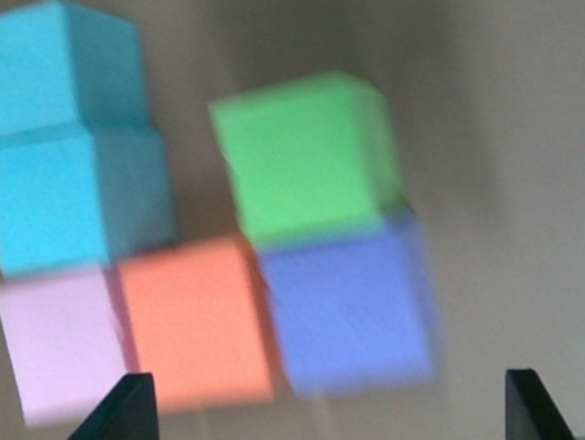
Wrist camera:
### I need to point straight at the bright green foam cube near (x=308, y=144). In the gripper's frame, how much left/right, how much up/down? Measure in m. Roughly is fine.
Move 0.01 meters left and 0.06 meters up.

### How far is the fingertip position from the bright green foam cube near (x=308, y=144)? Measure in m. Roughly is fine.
0.10 meters in a straight line.

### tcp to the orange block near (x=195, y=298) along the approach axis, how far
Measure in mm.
The orange block near (x=195, y=298): 86 millimeters.

